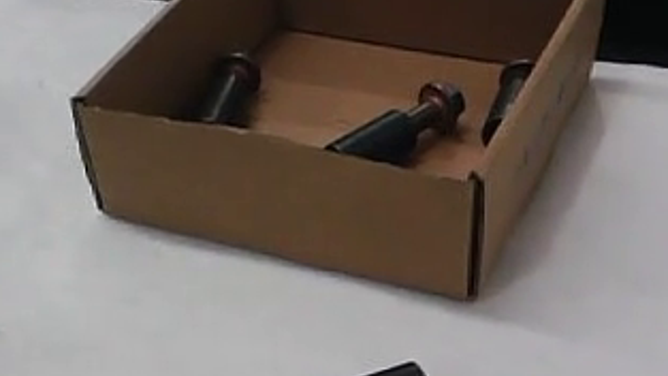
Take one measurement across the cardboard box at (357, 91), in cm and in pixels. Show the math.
True size ~ 16.1 cm
Opposite edges: (132, 42), (557, 135)
Size in the image = sqrt((557 - 132)**2 + (135 - 42)**2) = 435 px
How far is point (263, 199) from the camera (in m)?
0.350
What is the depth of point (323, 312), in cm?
34.5
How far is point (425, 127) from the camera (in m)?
0.400
